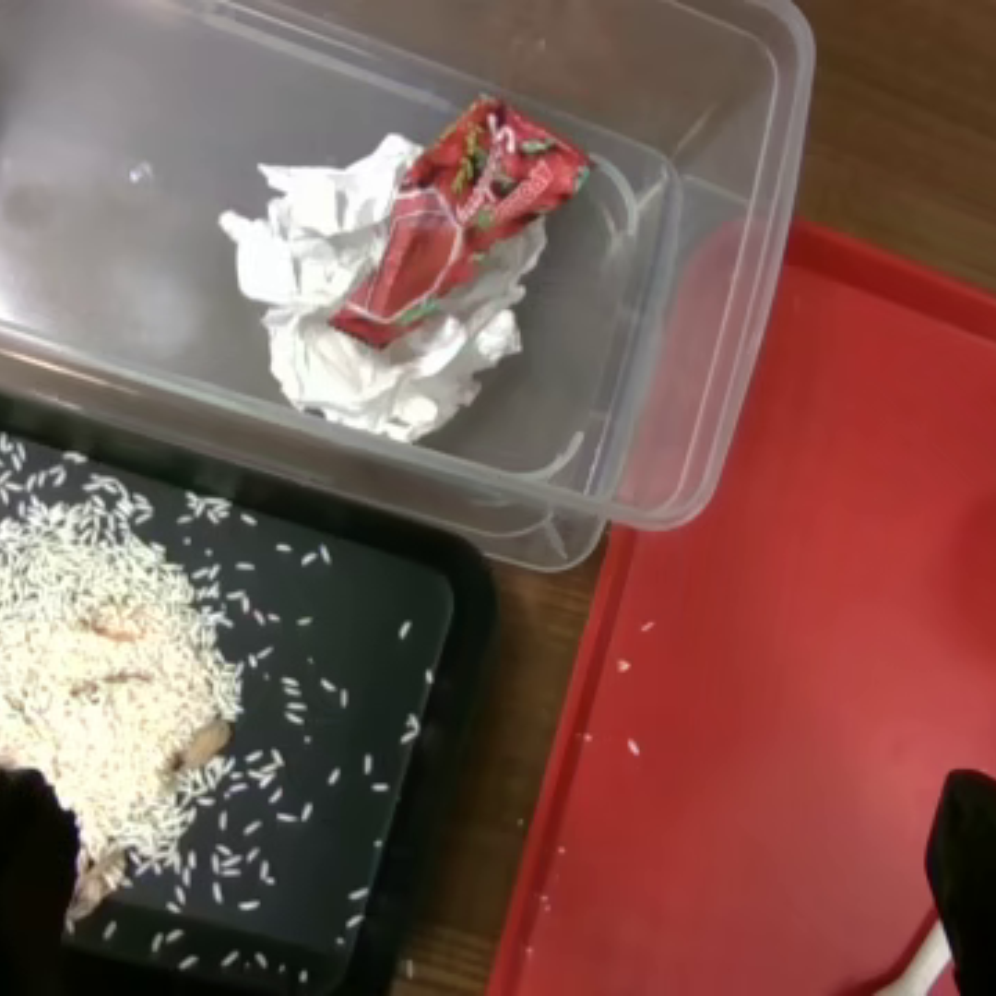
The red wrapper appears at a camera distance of 14 inches.
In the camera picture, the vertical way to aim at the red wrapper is up.
